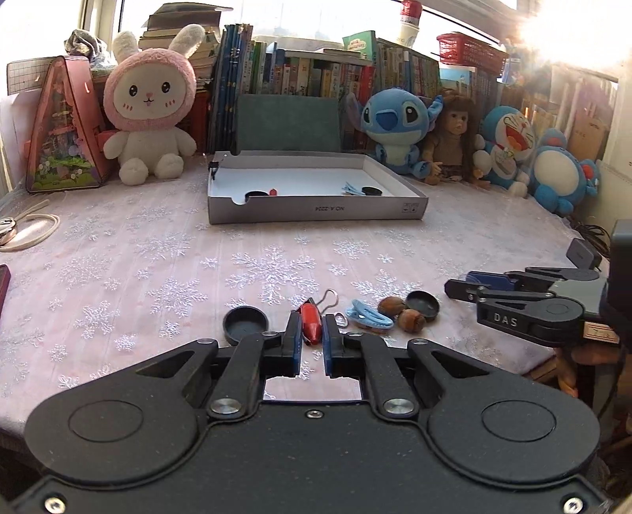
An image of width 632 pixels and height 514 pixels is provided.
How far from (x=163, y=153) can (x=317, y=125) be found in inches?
12.31

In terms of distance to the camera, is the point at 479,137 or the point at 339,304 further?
the point at 479,137

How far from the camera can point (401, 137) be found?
0.552 metres

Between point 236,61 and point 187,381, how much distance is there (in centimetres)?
61.0

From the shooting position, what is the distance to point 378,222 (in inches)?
15.22

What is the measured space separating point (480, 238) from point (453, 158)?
1.020 ft

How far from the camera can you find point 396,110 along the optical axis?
52.0 cm

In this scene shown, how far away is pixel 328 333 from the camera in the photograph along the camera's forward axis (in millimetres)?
114

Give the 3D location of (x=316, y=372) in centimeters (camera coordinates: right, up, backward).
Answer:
(0.1, -8.5, -18.9)

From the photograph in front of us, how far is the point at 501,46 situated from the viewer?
69.8 centimetres

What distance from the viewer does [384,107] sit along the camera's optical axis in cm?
53.1

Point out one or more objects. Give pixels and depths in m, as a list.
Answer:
- red crayon [310,320]: 0.158 m
- counter [157,254]: 0.273 m
- black cap [245,322]: 0.211 m

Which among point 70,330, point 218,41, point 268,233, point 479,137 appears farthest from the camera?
point 479,137

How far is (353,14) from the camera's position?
0.706 metres

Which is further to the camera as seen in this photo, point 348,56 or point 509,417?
point 348,56

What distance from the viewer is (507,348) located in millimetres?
216

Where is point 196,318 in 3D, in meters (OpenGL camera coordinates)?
(-0.091, -0.054, -0.212)

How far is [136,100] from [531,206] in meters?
0.861
